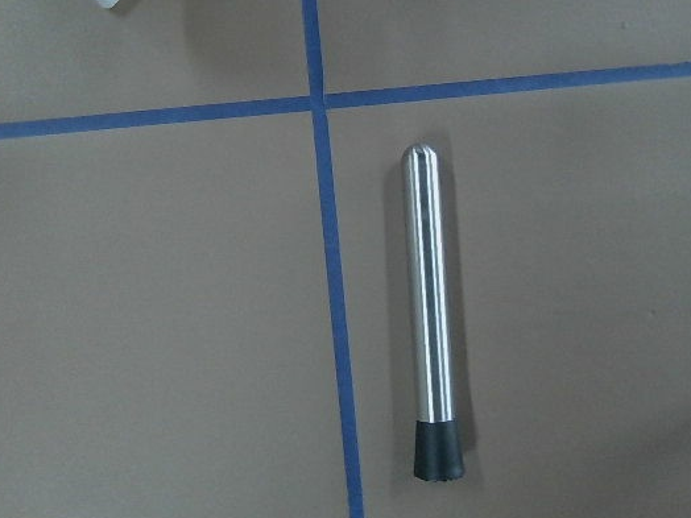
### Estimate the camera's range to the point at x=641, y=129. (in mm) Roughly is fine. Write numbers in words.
four hundred two millimetres

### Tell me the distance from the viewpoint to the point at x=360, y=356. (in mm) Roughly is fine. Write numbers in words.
four hundred millimetres

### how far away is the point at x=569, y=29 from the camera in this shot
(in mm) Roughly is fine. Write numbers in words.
four hundred one millimetres

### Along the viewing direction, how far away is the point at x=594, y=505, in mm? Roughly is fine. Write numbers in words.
four hundred two millimetres

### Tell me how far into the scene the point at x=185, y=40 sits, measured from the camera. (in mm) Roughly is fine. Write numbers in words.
three hundred ninety-eight millimetres

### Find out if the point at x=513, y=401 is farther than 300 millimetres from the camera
yes

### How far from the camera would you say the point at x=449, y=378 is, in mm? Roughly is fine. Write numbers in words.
three hundred eighty-four millimetres

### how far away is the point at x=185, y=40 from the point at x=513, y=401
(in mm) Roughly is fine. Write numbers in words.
three hundred eighteen millimetres

